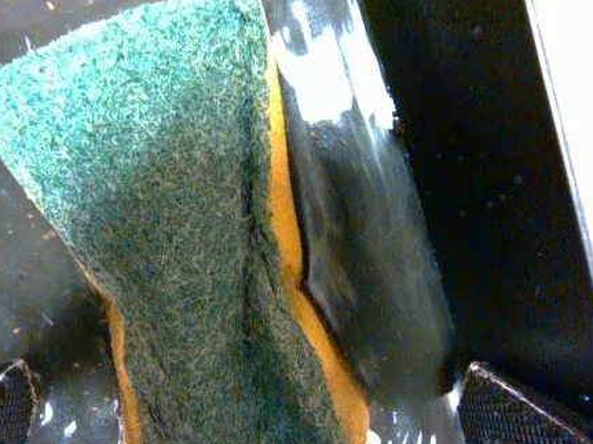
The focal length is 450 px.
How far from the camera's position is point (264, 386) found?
0.314ft

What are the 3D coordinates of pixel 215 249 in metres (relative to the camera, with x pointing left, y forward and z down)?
(0.016, 0.088, 0.006)

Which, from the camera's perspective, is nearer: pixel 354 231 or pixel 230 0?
pixel 230 0

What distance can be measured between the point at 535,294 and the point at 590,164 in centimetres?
5.4

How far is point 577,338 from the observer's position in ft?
0.239

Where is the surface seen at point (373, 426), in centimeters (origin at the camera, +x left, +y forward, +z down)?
(-1.8, 11.1, 5.0)

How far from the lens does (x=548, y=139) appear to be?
66mm

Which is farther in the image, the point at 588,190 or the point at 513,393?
the point at 588,190

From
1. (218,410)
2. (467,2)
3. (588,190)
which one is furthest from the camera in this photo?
(588,190)

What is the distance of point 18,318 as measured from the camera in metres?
0.094

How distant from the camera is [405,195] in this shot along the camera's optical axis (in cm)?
10.5

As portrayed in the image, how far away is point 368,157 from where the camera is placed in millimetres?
103

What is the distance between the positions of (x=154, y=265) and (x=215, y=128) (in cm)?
2.9

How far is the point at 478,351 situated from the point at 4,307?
0.106 metres

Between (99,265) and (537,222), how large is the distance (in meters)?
0.077

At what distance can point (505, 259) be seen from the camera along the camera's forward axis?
0.083 meters

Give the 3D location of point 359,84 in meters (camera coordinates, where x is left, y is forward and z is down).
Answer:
(-0.014, 0.101, -0.030)

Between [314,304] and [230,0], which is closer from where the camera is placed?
[230,0]

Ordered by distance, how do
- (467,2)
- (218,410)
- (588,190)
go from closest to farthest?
(467,2)
(218,410)
(588,190)

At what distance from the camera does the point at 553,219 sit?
0.229ft

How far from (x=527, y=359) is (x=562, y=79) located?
0.067 m

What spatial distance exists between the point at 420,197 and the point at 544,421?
49 mm

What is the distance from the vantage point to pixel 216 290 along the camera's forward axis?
0.293 ft
